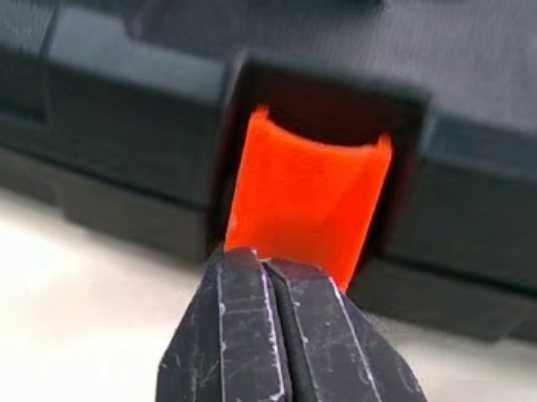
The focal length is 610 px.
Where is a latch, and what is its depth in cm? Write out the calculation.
Position in the image: (312, 192)
Endpoints: (236, 183), (373, 214)
Span in pixels = sqrt((373 - 236)^2 + (214 - 183)^2) = 140 px
Actual span: about 2.8 cm
Distance = focal length * actual span / span in pixels = 610 * 2.8 / 140 = 12.2 cm
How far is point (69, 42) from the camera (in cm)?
12.2
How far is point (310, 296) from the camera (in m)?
0.08
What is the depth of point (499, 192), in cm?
11.2
